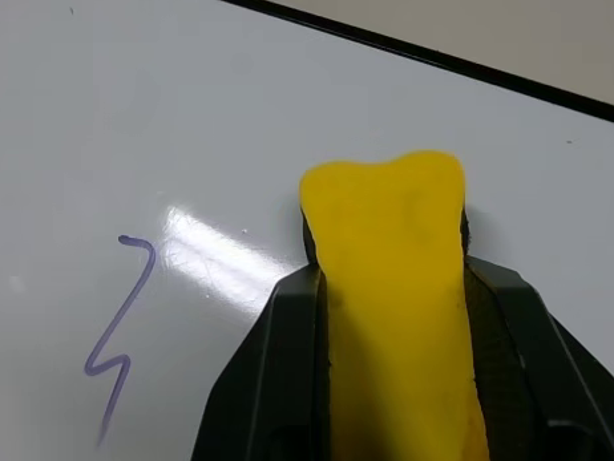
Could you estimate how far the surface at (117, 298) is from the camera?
13.1 cm
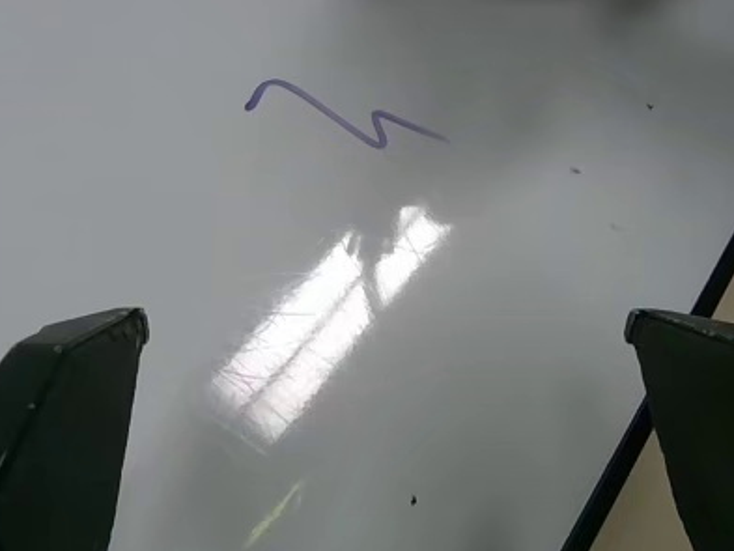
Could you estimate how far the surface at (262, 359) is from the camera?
15.0 cm
